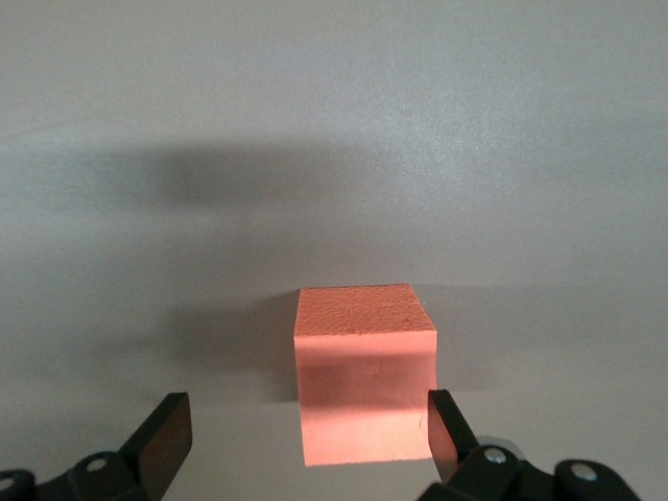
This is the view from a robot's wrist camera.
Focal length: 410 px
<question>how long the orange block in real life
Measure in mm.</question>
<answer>around 84 millimetres</answer>
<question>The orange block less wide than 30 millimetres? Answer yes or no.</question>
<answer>no</answer>
